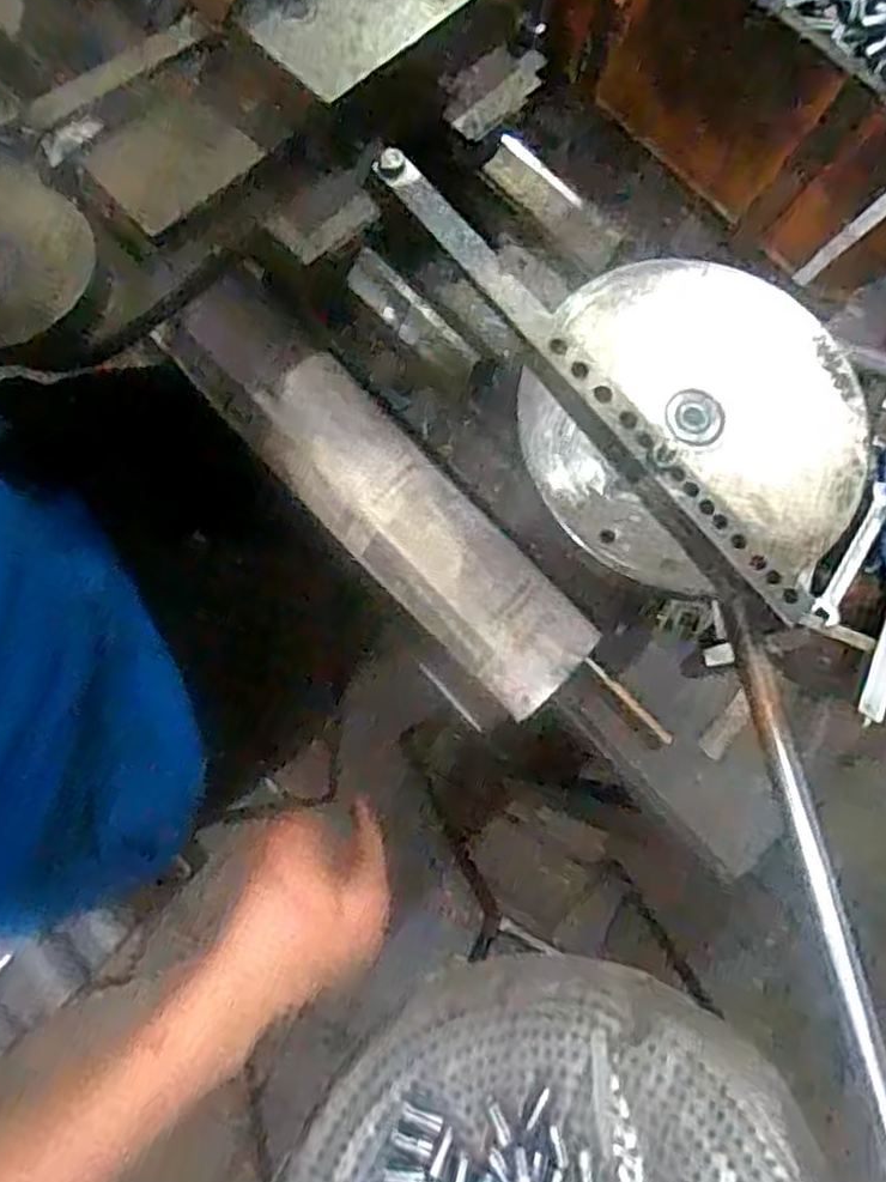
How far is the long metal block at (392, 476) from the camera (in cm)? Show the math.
Edge pixels: (192, 302), (562, 685)
Real size ≈ 36.3 cm
Apparent size = √((562 - 192)² + (685 - 302)²) = 533 px
Focal length ≈ 800 px
Depth = focal length · real size / apparent size = 800 · 36.3 / 533 = 54.5 cm
